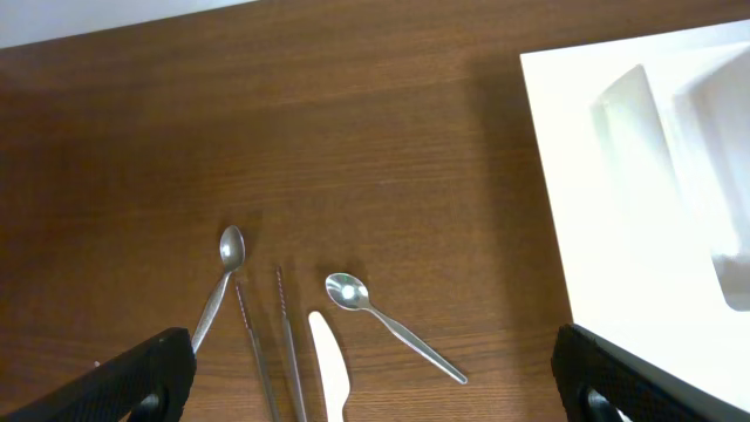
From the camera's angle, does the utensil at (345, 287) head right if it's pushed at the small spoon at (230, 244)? no
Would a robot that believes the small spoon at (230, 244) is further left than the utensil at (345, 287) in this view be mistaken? no
